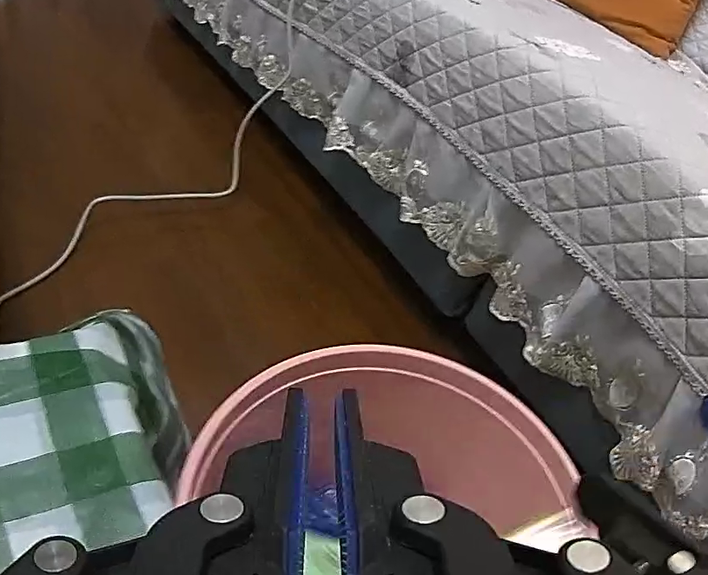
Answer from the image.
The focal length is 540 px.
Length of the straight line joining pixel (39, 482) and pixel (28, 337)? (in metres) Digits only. 0.46
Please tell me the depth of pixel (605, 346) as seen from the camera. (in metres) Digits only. 0.52
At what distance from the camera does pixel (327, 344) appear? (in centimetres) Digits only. 70
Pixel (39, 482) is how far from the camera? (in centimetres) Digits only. 19
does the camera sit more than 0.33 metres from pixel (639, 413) yes
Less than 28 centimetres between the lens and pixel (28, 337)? no
